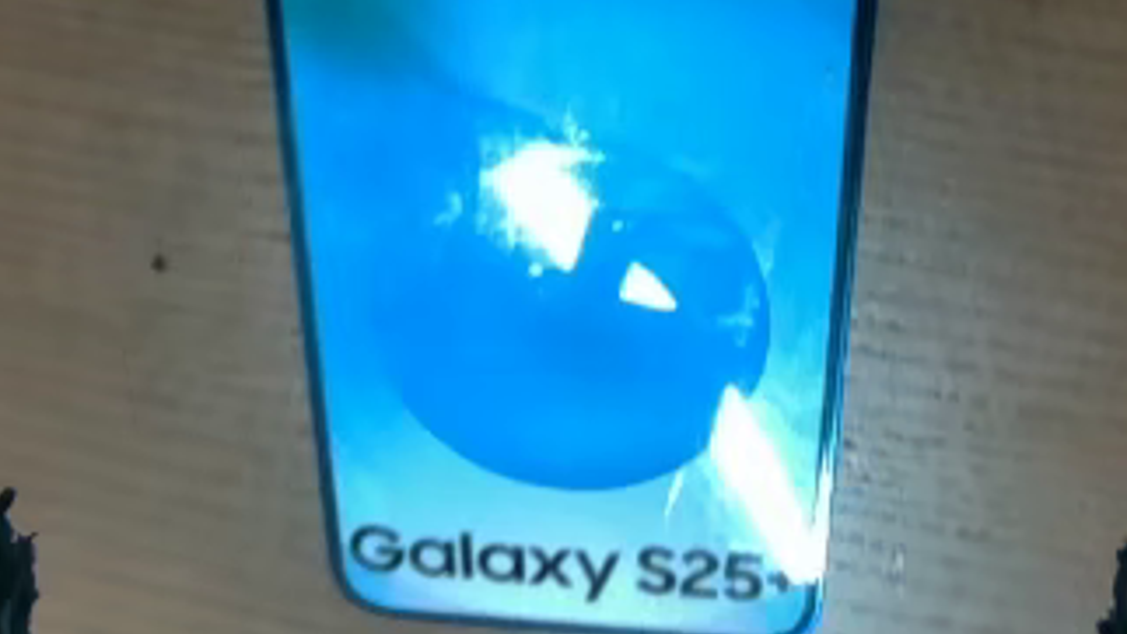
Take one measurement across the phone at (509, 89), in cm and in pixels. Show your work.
Real size ≈ 7.4 cm
Endpoints: (281, 89), (866, 89)
Size in pixels = 866 − 281 = 585 px
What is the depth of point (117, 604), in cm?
19.4
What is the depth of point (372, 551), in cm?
17.4
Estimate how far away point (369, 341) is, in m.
0.160
